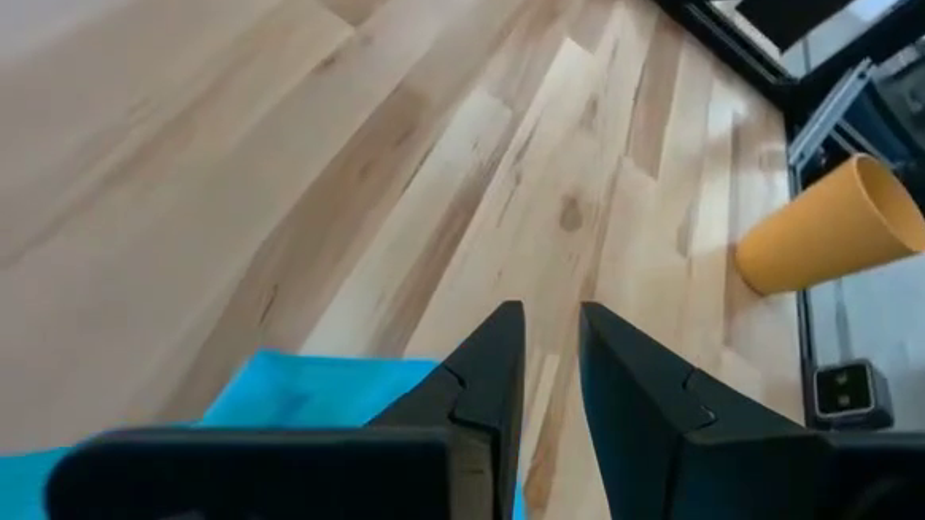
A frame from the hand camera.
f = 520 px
Suppose the gripper grabbed at its current spot and missed the yellow-orange cup; from the camera's view, was the yellow-orange cup to the left or right of the miss?
right

To push the yellow-orange cup away from the gripper, which side of it should your hand go on, right or left, as seen from the camera?
left

